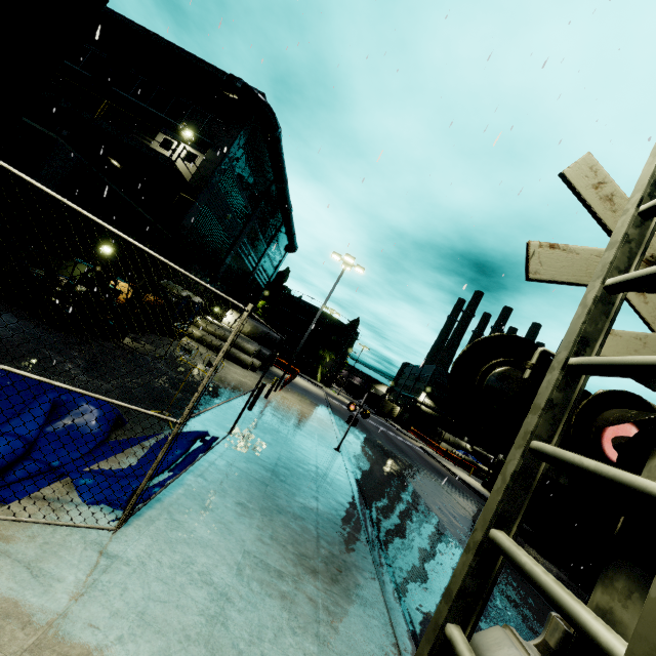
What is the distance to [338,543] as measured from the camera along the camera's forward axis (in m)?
6.45

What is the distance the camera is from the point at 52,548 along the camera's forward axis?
323 cm

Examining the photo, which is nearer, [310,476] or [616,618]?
[616,618]

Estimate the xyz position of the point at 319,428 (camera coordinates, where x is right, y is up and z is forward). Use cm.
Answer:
(-45, -523, 1700)

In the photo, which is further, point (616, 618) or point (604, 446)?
point (604, 446)

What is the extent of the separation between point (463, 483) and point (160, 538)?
33967 mm

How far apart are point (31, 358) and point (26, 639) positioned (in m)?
6.72

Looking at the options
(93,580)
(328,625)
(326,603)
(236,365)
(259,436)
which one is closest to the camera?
(93,580)

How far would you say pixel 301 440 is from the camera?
41.9 feet

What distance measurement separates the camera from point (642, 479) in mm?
1102

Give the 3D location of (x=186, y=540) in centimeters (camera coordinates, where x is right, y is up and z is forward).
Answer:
(-187, -280, 431)

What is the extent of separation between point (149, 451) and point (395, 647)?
15.9 ft

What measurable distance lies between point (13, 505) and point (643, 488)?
5.13m

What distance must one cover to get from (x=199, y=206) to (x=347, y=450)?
1595 centimetres

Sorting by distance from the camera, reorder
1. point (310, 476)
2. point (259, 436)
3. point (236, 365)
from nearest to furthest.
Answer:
point (310, 476), point (259, 436), point (236, 365)

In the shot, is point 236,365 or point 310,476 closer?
point 310,476

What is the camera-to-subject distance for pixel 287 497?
719cm

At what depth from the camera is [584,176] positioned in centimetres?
204

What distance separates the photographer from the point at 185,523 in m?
4.62

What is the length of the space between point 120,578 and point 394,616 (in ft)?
13.5

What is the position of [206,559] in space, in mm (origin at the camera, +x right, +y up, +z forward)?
(-1554, -2956, 4195)

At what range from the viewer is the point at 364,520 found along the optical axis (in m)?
8.28

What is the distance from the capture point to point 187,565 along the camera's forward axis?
3934 millimetres
